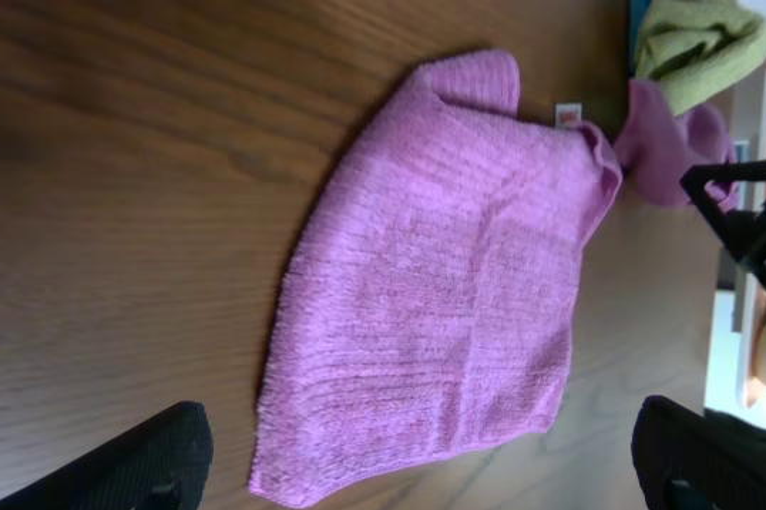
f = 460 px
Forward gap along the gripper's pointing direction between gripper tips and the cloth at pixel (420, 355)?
Around 15.8cm
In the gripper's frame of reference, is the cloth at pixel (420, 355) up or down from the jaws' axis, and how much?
10.7cm down
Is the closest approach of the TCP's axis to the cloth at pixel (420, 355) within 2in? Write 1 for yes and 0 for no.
0
